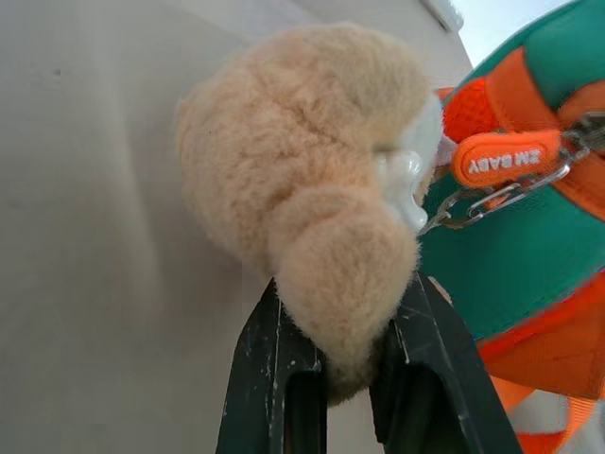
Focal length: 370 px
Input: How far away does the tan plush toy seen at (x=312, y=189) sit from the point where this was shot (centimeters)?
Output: About 7 cm.
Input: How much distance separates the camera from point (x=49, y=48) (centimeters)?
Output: About 12 cm.
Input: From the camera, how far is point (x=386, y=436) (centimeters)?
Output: About 7 cm.
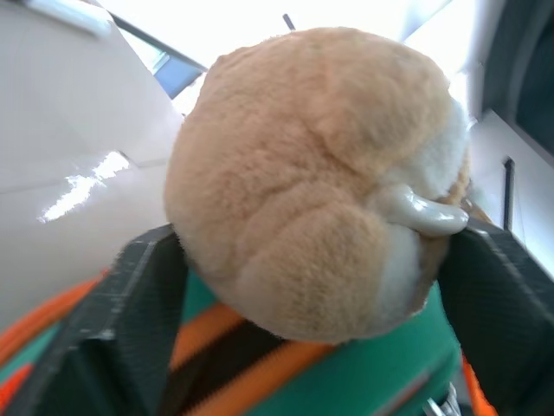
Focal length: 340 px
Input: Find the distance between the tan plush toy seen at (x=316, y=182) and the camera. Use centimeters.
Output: About 7 cm.
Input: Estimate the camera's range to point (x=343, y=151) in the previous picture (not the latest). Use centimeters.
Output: About 7 cm.
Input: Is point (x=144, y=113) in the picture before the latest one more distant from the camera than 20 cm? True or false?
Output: False.
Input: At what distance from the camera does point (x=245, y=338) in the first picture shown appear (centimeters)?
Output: About 6 cm.
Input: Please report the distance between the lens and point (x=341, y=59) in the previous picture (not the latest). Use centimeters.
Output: About 7 cm.
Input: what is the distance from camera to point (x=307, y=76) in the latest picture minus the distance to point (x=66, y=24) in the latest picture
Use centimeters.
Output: About -47 cm.
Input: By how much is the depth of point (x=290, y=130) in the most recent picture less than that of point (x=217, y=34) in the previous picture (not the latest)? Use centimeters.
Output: 11 cm.
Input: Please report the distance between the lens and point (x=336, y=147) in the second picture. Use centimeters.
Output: About 7 cm.
